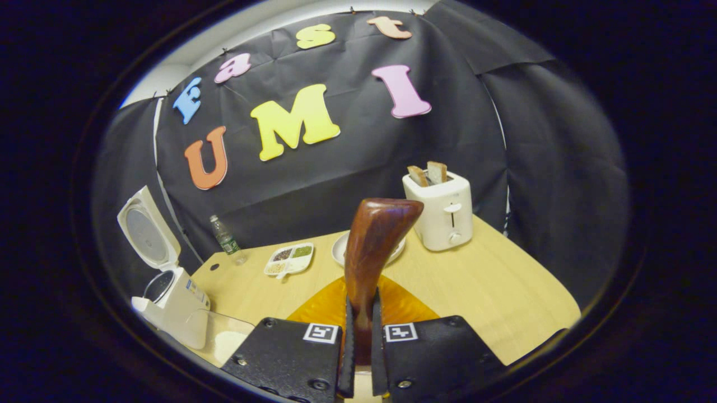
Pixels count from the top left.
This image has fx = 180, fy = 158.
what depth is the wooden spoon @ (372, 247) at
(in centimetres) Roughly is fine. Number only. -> 8
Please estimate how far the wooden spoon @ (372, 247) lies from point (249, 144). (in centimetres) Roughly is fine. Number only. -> 81
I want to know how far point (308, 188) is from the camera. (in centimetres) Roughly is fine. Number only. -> 70
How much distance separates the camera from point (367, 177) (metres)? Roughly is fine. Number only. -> 0.69
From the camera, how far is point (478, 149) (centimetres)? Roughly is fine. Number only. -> 65
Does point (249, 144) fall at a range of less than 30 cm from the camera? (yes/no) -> no
